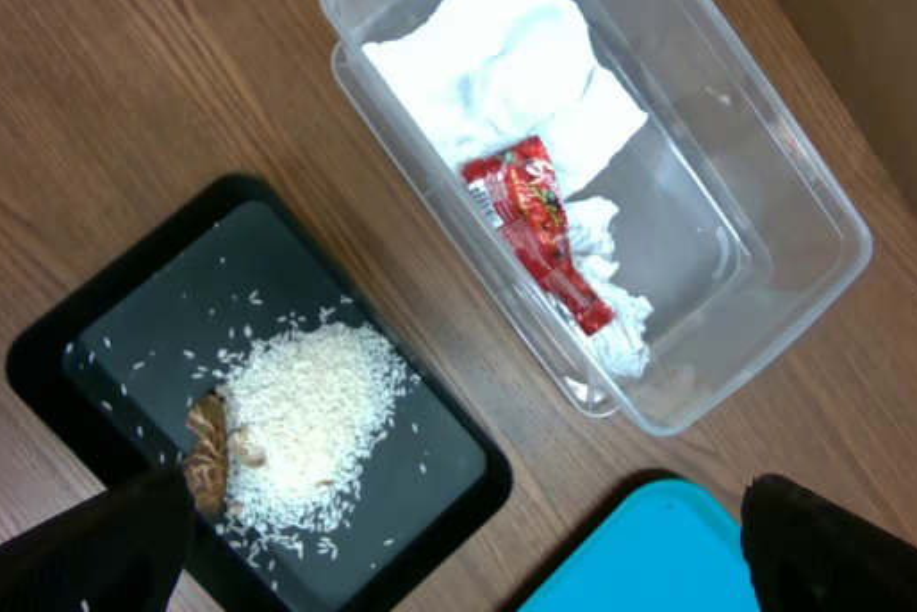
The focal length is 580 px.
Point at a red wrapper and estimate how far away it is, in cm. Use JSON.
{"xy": [536, 229], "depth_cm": 37.3}
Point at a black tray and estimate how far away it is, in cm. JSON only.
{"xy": [115, 355], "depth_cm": 37.1}
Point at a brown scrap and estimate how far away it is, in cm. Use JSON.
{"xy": [213, 452], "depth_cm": 35.9}
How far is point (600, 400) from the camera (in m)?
0.423
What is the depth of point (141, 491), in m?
0.081
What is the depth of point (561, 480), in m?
0.419
